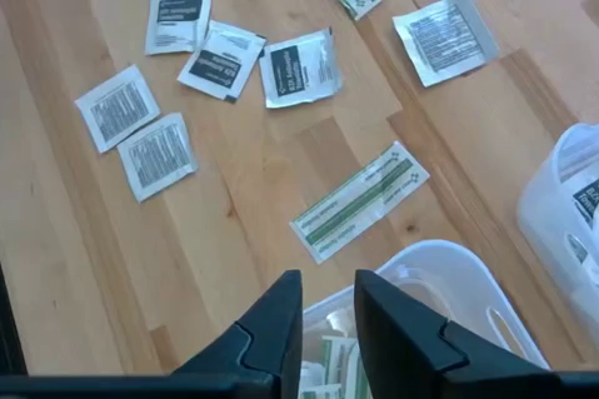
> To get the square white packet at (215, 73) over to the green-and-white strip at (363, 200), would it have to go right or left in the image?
Right
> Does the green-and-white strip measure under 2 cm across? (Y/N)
N
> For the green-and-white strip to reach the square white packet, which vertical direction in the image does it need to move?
Up
